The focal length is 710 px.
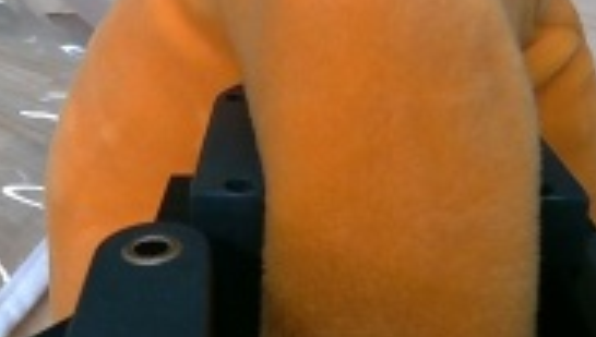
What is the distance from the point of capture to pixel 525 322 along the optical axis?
0.07m

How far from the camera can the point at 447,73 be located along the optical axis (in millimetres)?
68

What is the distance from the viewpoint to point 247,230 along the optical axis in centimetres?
8.0

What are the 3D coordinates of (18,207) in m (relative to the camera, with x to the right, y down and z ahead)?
(-0.097, 0.013, 0.247)

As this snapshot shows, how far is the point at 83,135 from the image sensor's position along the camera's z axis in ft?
0.48

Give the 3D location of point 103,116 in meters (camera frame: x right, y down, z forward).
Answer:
(-0.039, -0.011, 0.143)

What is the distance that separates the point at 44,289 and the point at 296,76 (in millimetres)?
181

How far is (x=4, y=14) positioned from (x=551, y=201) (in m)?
0.27

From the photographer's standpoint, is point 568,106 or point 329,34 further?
point 568,106

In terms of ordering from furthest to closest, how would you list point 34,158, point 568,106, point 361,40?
point 34,158 → point 568,106 → point 361,40

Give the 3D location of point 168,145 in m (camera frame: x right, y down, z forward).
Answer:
(-0.024, -0.005, 0.134)

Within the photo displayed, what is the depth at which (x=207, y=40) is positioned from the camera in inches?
4.76

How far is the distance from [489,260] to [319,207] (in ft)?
0.06

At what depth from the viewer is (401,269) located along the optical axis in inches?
2.72

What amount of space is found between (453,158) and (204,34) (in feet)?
0.21

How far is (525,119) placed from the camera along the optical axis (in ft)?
0.23

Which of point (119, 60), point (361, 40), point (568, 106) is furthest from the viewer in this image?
point (119, 60)

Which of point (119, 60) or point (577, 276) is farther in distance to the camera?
point (119, 60)

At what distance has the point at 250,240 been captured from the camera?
0.08m

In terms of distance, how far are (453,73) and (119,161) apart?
8.9cm

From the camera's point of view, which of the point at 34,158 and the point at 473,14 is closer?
the point at 473,14

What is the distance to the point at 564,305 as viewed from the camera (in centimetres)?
7.9
